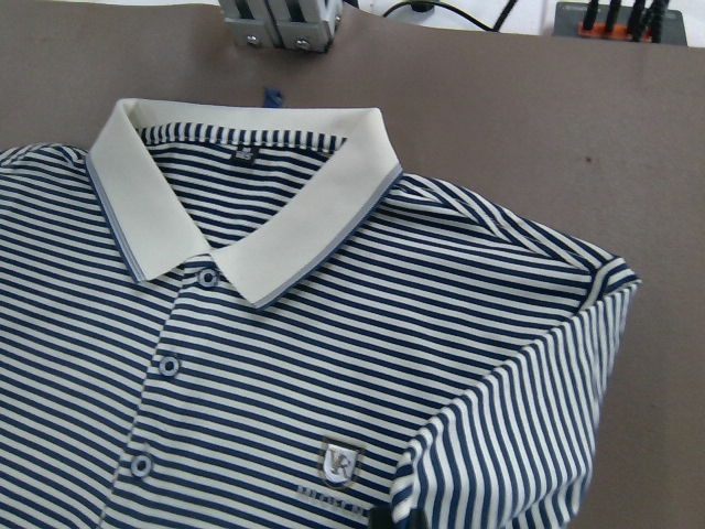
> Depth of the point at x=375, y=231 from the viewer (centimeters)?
27.7 cm
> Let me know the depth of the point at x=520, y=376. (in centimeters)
19.3 cm
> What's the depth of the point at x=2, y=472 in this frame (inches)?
10.2 in
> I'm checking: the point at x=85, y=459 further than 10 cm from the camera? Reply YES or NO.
YES
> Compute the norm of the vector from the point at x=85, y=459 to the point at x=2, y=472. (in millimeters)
46 mm
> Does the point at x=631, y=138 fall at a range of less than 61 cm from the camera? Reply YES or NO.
YES
